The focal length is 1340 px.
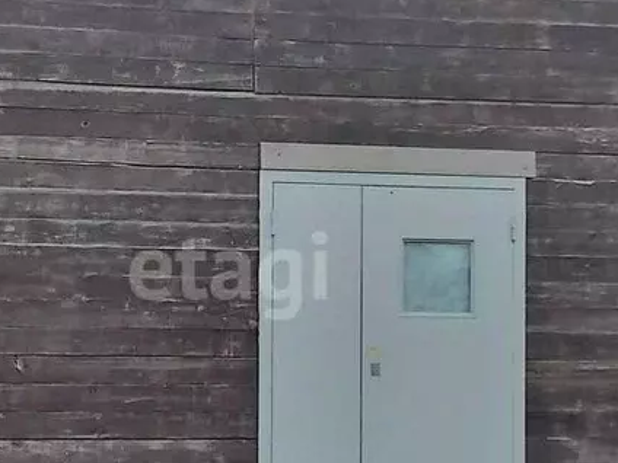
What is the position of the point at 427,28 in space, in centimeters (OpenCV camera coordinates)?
(74, -127, 853)

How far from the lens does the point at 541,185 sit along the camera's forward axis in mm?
8623

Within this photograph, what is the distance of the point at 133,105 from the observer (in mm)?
8028

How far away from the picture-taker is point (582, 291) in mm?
8632

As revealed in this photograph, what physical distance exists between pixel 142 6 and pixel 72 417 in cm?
251

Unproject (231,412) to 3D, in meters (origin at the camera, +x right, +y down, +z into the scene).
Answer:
(-0.47, 1.10, 8.05)

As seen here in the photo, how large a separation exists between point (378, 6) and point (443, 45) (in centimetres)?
49

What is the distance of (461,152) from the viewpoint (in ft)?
27.7

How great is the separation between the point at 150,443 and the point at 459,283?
2182mm

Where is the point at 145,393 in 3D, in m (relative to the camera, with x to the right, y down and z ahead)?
(-0.98, 0.97, 7.93)

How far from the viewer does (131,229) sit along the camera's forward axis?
797 centimetres

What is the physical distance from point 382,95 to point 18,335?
2.68 meters

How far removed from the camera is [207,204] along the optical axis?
8113 millimetres

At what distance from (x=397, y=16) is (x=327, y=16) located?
448 millimetres

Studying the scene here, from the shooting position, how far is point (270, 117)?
8.23 m

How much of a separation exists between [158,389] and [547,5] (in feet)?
11.5

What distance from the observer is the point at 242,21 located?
8248 millimetres

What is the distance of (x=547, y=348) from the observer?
8.55 metres
